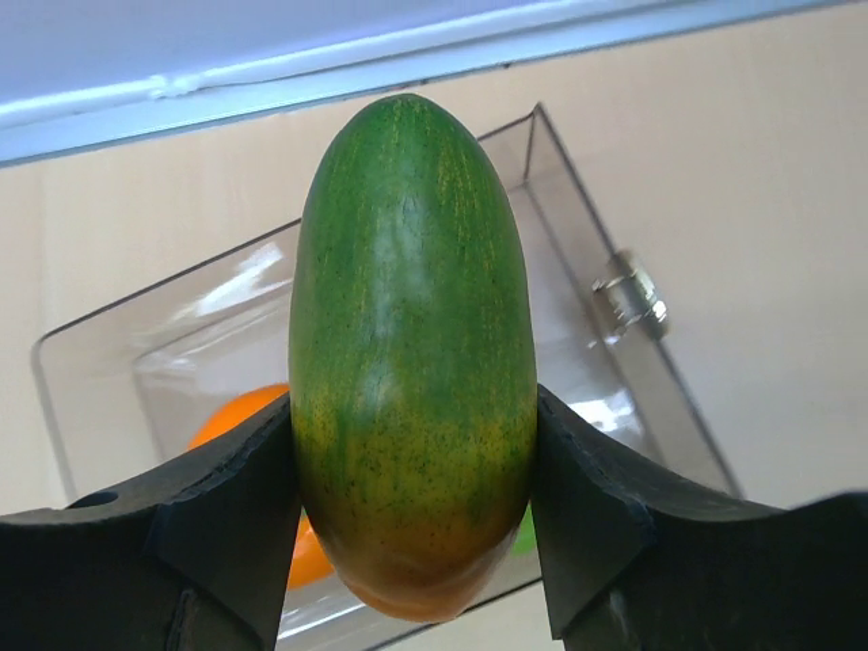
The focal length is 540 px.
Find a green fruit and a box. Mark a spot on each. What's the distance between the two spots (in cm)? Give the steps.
Green fruit: at (414, 339), depth ≈ 9.8 cm
Box: at (163, 353), depth ≈ 27.0 cm
Offset in the image plane ≈ 13.5 cm
Depth offset = 27.0 - 9.8 = 17.2 cm
Straight-line distance = sqrt(offset in the image plane^2 + depth offset^2) = sqrt(13.5^2 + 17.2^2) = 21.9 cm
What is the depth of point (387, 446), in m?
0.098
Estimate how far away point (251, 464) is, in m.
0.100
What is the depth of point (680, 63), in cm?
27.3
